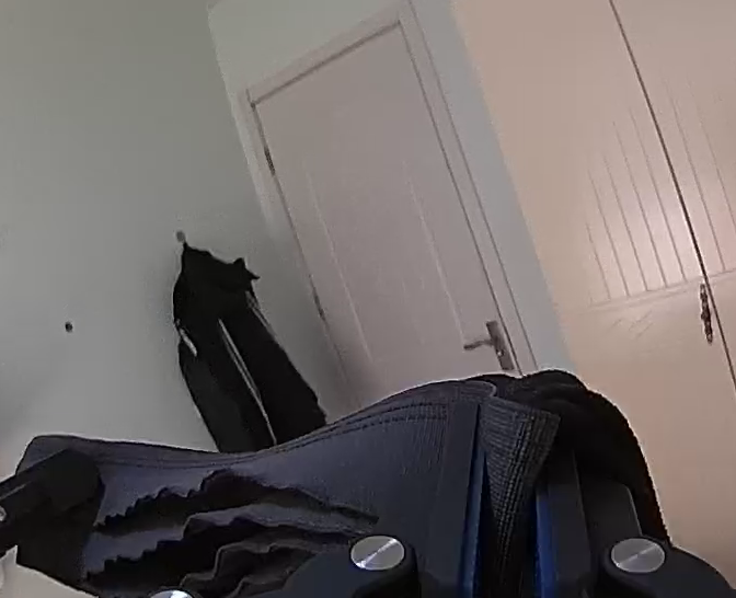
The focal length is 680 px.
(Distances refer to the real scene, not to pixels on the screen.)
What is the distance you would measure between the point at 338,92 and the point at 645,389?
1582 millimetres

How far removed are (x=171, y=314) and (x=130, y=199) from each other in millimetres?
431

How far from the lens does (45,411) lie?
1.914 metres

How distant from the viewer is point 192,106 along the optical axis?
261.9 centimetres

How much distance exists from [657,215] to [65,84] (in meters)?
1.983

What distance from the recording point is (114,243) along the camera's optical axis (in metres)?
2.246

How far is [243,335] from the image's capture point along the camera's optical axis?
8.000 ft

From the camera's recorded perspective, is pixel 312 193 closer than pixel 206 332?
No

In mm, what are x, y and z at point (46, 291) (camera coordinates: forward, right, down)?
(1999, -1036, -6)

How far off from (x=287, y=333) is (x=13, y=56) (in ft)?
4.939

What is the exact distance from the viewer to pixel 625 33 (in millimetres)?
1377

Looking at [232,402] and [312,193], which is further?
[312,193]

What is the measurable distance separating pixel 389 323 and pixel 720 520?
145.7cm

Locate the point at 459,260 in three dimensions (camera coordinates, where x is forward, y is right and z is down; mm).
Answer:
(2384, 323, -137)

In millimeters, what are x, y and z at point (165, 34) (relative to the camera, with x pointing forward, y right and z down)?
(2561, -870, -1051)

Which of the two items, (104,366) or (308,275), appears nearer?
(104,366)

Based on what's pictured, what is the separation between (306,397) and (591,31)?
1587mm

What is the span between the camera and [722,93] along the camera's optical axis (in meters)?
1.291

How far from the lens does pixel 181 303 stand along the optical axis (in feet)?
7.709

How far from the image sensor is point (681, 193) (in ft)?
4.605

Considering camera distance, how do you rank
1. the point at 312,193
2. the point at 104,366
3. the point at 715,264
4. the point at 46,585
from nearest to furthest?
the point at 715,264 → the point at 46,585 → the point at 104,366 → the point at 312,193

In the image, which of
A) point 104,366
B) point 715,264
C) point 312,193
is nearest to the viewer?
point 715,264

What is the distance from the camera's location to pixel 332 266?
8.939 feet
